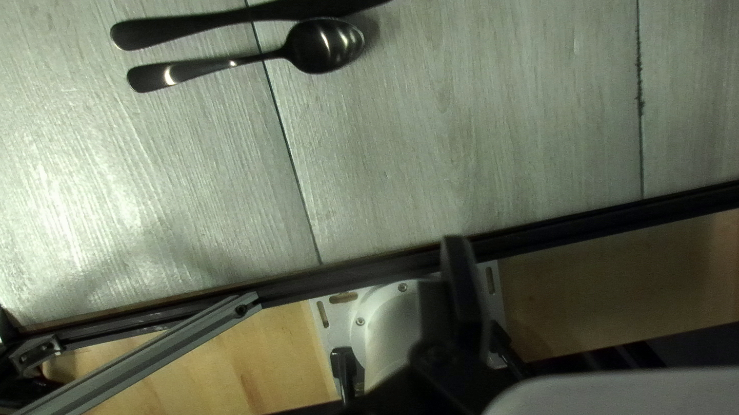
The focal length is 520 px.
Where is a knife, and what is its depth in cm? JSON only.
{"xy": [134, 33], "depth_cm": 41.1}
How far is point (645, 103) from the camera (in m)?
0.446
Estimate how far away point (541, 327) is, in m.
0.534
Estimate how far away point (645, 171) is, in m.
0.470
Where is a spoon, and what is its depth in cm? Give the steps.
Location: (323, 46)
Opposite edges: (127, 73), (364, 39)
Span in the image = √((364 − 127)² + (73 − 39)²) = 239 px
True span ≈ 19.4 cm
Depth = focal length × true span ÷ span in the image = 520 × 19.4 ÷ 239 = 42.2 cm
